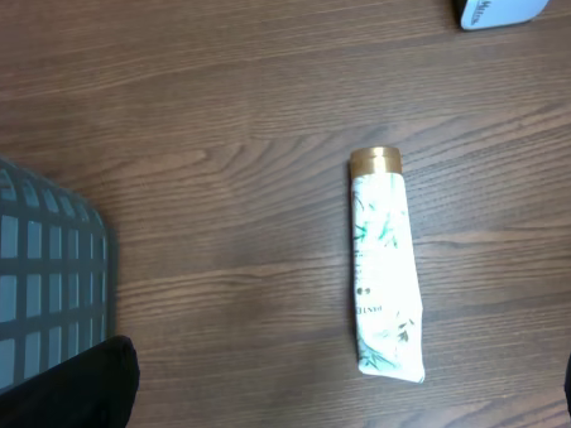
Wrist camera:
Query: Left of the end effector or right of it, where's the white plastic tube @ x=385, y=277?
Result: Right for the white plastic tube @ x=385, y=277.
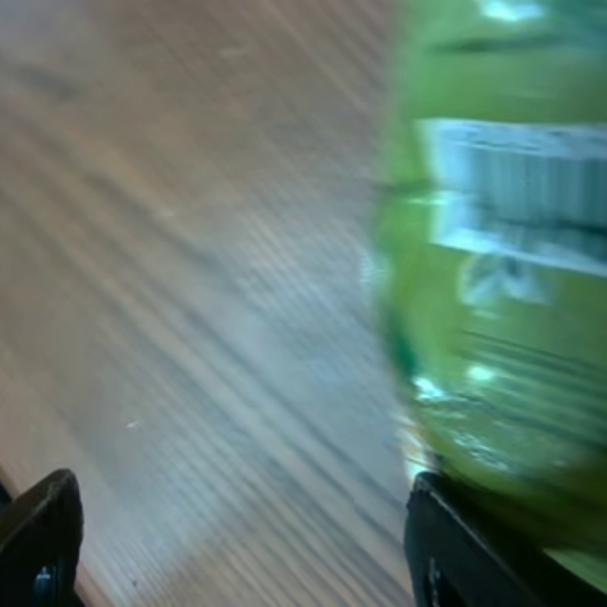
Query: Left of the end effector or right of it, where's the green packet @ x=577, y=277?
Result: Right for the green packet @ x=577, y=277.
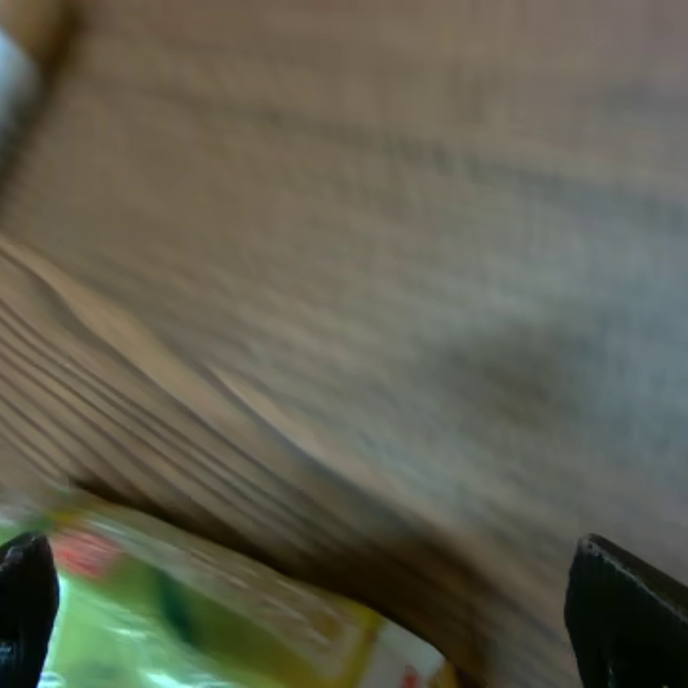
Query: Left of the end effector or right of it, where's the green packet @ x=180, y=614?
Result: Left for the green packet @ x=180, y=614.
